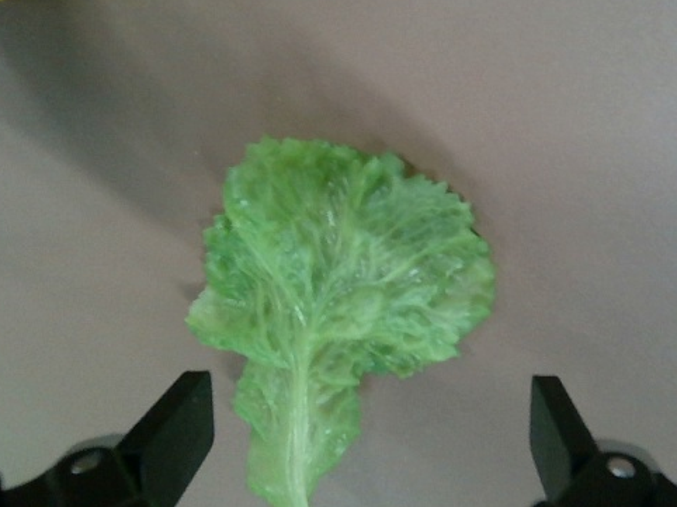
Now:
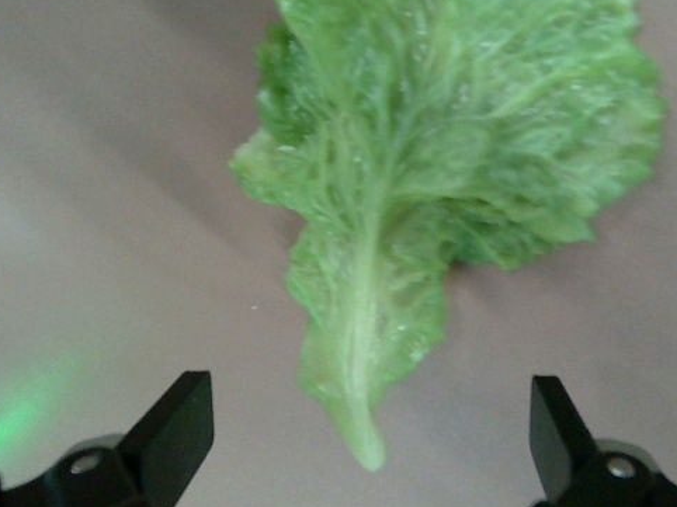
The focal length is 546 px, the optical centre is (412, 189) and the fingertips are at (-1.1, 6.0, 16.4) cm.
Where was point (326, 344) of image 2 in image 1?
[270, 453]
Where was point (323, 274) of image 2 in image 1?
[265, 398]
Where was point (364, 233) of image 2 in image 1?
[297, 368]
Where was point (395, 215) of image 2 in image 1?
[319, 350]
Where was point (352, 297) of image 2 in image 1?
[290, 415]
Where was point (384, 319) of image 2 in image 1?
[314, 427]
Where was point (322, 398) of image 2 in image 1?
[268, 496]
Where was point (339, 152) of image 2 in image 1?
[273, 305]
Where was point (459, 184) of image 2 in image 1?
[365, 331]
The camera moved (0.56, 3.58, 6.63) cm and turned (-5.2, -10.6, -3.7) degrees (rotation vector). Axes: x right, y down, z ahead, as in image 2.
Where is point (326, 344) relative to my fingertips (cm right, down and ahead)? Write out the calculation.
In image 1: (270, 453)
Lens distortion: small
With the camera's turn undone = (270, 453) rotated by (5.2, 10.6, 3.7) degrees = (363, 381)
Disparity in x = 363 - 326 = 37 px
Pixels from centre = 363 - 412 = -49 px
Depth = (focal length * move right - pixels from centre * move ahead) / disparity = (546 * 0.56 - (-49) * 6.63) / 37 = (305.76 - (-324.87)) / 37 = 630.63 / 37 = 17.0 cm
Right of the camera = (x - centre x) * depth / focal length = (326 - 412) * 17.0 / 546 = -2.7 cm
Down from the camera = (y - centre y) * depth / focal length = (344 - 189) * 17.0 / 546 = 4.8 cm
Offset = (right, down, depth) - fingertips = (-2.7, 4.8, 17.0) - (-1.1, 6.0, 16.4) = (-1.6, -1.2, 0.6) cm
Between the fingers? maybe
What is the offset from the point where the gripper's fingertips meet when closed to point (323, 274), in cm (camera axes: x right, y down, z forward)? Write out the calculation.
In image 1: (265, 398)
Lens distortion: small
With the camera's turn undone = (265, 398) rotated by (5.2, 10.6, 3.7) degrees = (361, 331)
Disparity in y = 331 - 274 = 57 px
Pixels from centre = 331 - 189 = 142 px
Depth = (focal length * move down - pixels from centre * move ahead) / disparity = (546 * 3.58 - 142 * 6.63) / 57 = (1954.68 - 941.46) / 57 = 1013.22 / 57 = 17.8 cm
Right of the camera = (x - centre x) * depth / focal length = (323 - 412) * 17.8 / 546 = -2.9 cm
Down from the camera = (y - centre y) * depth / focal length = (274 - 189) * 17.8 / 546 = 2.8 cm
Offset = (right, down, depth) - fingertips = (-2.9, 2.8, 17.8) - (-1.1, 6.0, 16.4) = (-1.8, -3.2, 1.4) cm
Between the fingers? no
